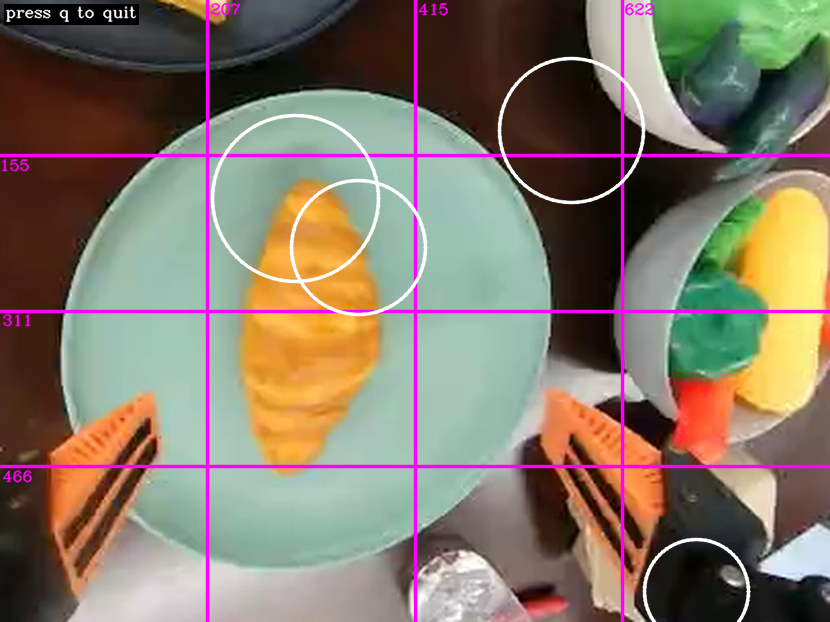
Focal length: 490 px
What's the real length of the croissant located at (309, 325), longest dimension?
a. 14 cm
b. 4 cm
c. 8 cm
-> a. 14 cm
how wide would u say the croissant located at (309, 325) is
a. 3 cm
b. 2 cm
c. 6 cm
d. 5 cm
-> c. 6 cm
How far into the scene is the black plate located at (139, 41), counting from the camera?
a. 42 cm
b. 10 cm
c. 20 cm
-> c. 20 cm
